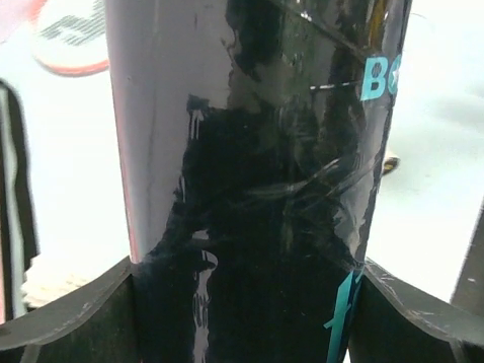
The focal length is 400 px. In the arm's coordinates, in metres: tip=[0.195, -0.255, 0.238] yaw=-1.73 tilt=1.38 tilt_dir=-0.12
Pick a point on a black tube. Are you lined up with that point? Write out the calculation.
Black tube: at (254, 73)
Going straight down, the gripper lands at: (249, 259)
Gap right in the image ≈ 0.017 m
Gap up in the image ≈ 0.005 m
Image right, in the arm's axes = (cos(yaw), sin(yaw)) = (cos(-1.73), sin(-1.73)) = (-0.159, -0.987)
Image up, in the arm's axes = (-sin(yaw), cos(yaw)) = (0.987, -0.159)
Move = gap right × image right + gap up × image up = 0.017 × (-0.159, -0.987) + 0.005 × (0.987, -0.159) = (0.002, -0.018) m
Goal = tip + move = (0.195, -0.255) + (0.002, -0.018) = (0.197, -0.273) m
Distance to move = √(0.002² + (-0.018)²) = 0.018 m
Lined up (within 0.02 m)? 0.018 < 0.02, so yes
